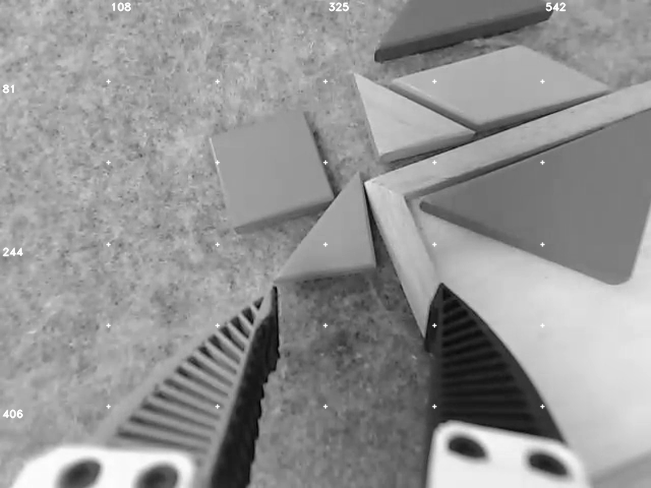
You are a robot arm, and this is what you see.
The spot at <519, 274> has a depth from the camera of 0.138 m.
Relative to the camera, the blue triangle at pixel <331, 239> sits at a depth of 0.132 m.
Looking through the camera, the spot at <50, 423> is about 0.130 m away.
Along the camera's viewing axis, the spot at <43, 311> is 0.136 m out.
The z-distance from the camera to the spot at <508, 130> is 0.148 m.
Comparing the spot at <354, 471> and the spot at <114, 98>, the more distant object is the spot at <114, 98>.
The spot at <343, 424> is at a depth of 0.132 m.
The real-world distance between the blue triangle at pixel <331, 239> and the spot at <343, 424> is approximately 0.053 m.
